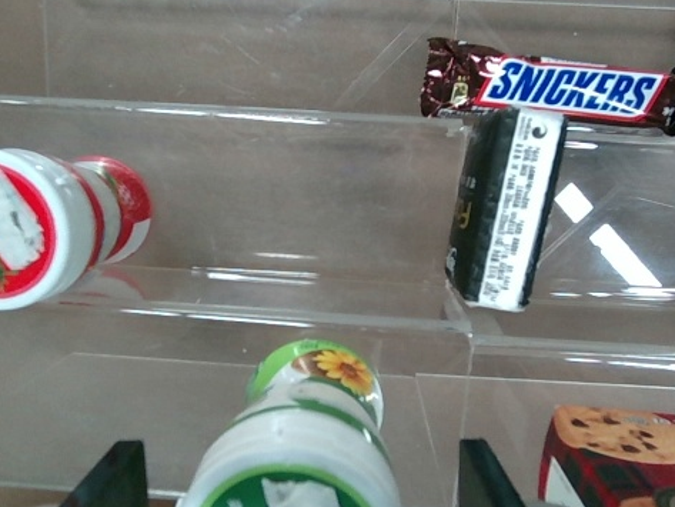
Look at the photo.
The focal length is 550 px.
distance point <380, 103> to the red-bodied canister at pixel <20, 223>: 218 mm
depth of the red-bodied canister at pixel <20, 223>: 179 mm
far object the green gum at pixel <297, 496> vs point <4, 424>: point <4, 424>
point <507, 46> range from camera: 327 mm
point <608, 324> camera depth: 299 mm
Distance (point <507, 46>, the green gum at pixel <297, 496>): 292 mm
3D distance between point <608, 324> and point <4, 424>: 295 mm
